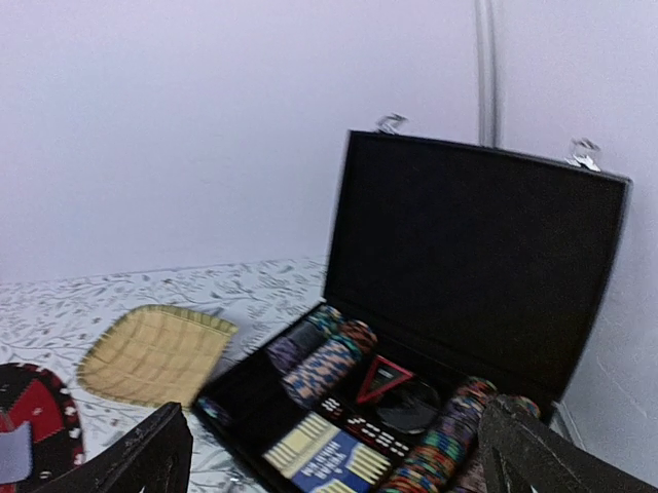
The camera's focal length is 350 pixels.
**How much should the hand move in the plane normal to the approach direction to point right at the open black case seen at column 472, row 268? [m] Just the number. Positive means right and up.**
[0.131, -0.064]

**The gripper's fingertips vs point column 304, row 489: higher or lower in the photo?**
higher

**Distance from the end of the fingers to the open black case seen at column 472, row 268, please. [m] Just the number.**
0.253

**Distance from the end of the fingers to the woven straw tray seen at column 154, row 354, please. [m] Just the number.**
0.390

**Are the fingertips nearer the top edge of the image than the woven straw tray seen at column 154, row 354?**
no

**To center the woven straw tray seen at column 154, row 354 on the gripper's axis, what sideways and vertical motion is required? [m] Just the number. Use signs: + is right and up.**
[-0.227, -0.210]

